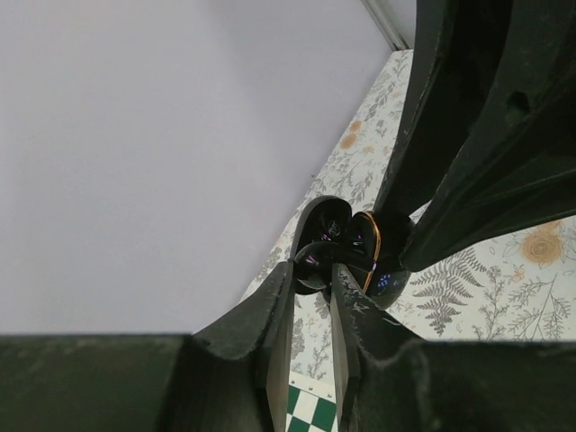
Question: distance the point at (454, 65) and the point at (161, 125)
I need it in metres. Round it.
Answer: Roughly 0.58 metres in a straight line.

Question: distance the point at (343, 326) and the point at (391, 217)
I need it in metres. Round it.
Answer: Roughly 0.09 metres in a straight line.

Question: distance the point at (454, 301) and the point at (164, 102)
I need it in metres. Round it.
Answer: Roughly 0.53 metres in a straight line.

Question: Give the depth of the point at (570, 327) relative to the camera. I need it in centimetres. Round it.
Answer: Somewhere near 38 centimetres.

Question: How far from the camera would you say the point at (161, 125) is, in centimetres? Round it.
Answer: 64 centimetres or so.

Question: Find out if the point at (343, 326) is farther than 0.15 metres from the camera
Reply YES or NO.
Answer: NO

